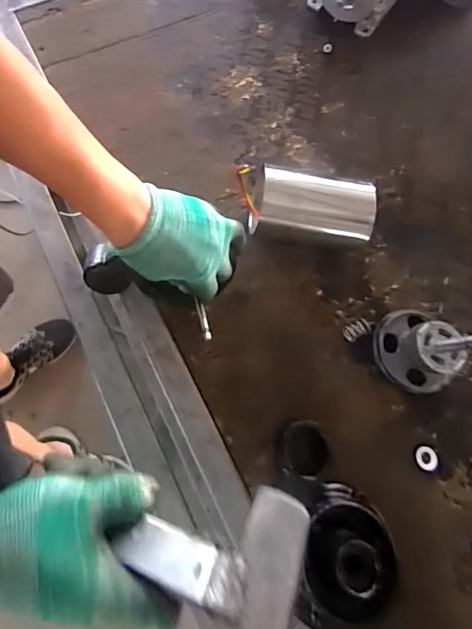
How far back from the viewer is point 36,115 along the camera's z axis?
0.288 meters

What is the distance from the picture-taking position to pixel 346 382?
1.878ft

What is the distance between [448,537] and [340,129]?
19.20 inches

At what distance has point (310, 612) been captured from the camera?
504 millimetres

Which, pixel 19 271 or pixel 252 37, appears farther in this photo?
pixel 19 271

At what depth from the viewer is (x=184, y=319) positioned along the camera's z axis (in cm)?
54.1

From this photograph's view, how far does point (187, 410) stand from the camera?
1.774ft

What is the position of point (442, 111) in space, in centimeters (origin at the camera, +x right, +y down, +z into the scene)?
(30.9, -30.9, 63.3)

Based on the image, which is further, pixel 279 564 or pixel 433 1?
pixel 433 1

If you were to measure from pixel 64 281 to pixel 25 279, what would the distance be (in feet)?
2.669

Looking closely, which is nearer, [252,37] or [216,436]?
[216,436]

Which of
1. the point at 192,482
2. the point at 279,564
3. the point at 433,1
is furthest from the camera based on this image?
the point at 433,1

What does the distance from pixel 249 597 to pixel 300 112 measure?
0.554 m

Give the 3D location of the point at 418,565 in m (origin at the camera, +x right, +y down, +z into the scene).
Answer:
(0.171, 0.225, 0.551)

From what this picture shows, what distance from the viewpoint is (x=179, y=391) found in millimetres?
542

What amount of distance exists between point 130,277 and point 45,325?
0.836m

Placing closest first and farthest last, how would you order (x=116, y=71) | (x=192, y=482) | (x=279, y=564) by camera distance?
1. (x=279, y=564)
2. (x=192, y=482)
3. (x=116, y=71)

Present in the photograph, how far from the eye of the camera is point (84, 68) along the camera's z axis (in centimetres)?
56.4

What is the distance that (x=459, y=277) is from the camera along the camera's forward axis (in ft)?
1.995

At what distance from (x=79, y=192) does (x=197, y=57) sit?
39.6cm

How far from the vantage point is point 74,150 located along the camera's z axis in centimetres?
31.7

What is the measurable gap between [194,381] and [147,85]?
0.420 meters

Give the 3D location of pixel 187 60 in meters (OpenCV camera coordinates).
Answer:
(-0.073, -0.395, 0.593)
